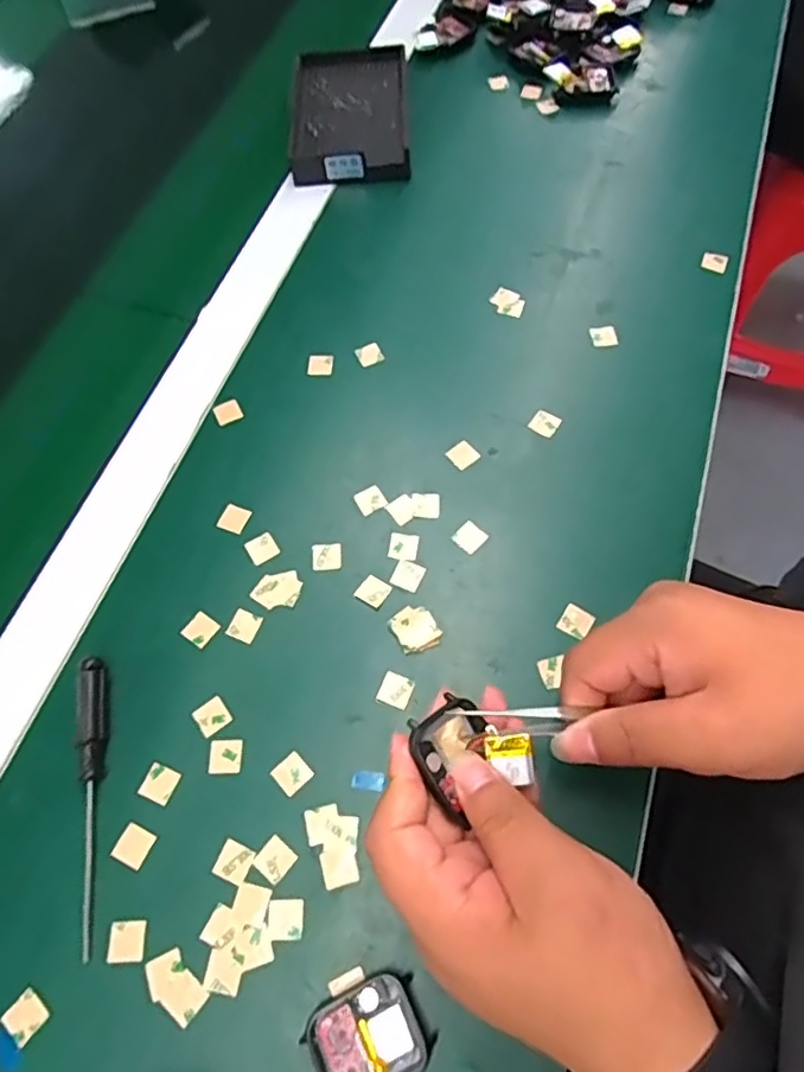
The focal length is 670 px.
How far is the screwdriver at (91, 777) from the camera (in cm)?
31.4
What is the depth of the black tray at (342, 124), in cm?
53.0
